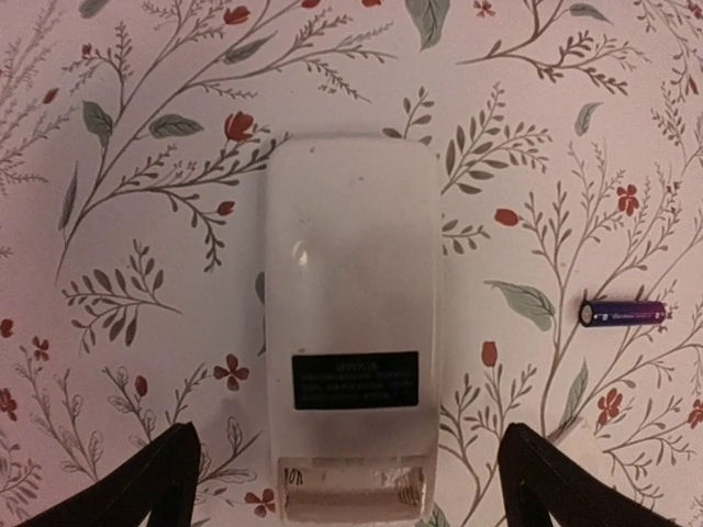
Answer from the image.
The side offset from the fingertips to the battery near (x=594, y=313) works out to 9.0 centimeters to the right.
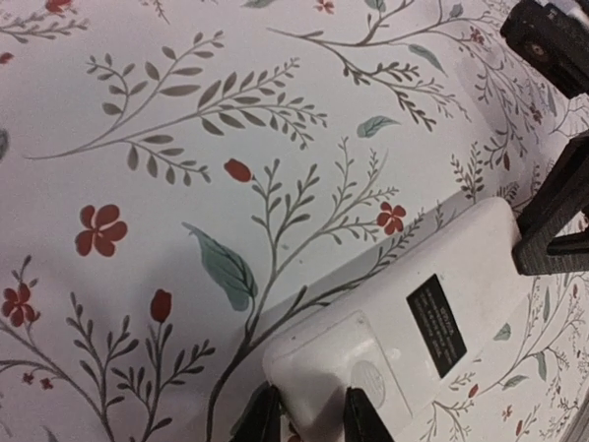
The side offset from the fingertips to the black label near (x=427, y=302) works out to 4.0 centimeters to the right.
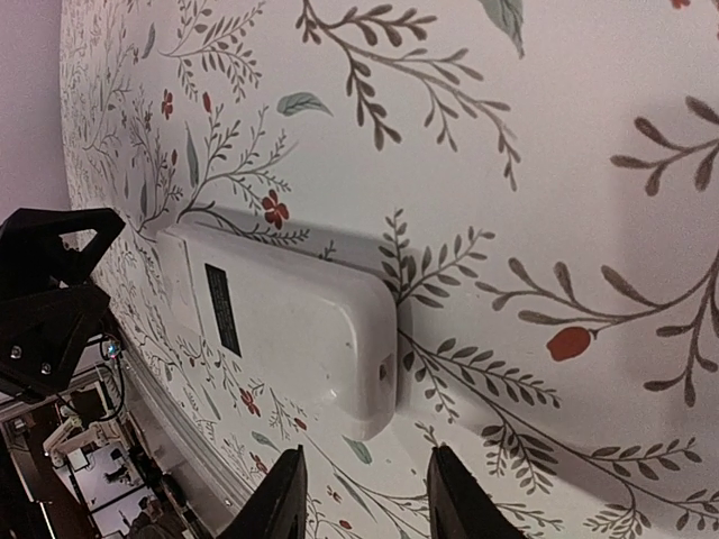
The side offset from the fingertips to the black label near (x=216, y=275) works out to 5.6 centimeters to the left.
